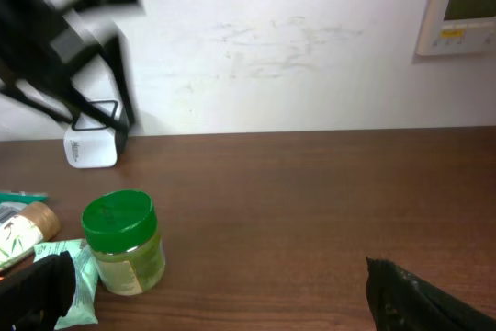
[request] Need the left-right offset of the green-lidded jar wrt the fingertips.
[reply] left 8.5 centimeters
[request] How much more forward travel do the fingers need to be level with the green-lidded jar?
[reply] 14.8 centimeters
